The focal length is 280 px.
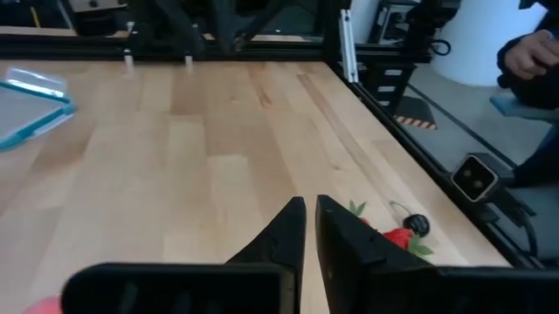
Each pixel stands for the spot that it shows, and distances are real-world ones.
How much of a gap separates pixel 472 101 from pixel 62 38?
10.310ft

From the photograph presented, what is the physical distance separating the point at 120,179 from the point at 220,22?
0.654 feet

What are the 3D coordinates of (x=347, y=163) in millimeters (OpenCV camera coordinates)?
(87, 5, 377)

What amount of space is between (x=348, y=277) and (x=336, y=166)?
0.31 metres

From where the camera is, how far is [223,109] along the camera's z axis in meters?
0.44

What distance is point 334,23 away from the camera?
0.60 metres

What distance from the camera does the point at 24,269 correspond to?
8.79 inches

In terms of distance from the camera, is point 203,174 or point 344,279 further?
point 203,174

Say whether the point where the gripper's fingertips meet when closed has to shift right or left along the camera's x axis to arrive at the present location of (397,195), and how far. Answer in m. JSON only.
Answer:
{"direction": "right", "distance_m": 0.130}

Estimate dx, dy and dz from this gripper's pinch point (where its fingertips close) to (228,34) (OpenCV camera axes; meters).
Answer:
(-0.054, -0.123, 0.123)

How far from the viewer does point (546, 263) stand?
0.28 meters

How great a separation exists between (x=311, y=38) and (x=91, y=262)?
63.5cm

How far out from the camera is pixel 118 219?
26.9 centimetres

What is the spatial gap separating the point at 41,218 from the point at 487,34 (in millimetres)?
3741

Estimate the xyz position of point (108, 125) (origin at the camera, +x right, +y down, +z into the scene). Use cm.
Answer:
(-23.4, -4.7, 37.9)

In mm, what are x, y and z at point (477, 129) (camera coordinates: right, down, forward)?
(1577, -246, 2265)

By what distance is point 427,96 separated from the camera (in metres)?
2.66

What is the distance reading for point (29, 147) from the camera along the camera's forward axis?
0.33 metres

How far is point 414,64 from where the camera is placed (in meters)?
0.72

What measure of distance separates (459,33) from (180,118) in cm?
359.9

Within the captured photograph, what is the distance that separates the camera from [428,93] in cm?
270.1

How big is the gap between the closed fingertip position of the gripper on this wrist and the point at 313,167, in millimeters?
255

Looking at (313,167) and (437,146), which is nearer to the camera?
(313,167)

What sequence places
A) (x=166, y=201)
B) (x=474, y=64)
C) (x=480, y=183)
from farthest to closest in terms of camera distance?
(x=474, y=64), (x=480, y=183), (x=166, y=201)

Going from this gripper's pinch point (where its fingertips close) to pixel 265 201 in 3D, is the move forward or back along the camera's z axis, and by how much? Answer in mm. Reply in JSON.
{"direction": "forward", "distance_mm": 200}

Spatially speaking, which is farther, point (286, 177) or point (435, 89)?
point (435, 89)

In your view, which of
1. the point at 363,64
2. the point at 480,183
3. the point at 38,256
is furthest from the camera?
the point at 363,64
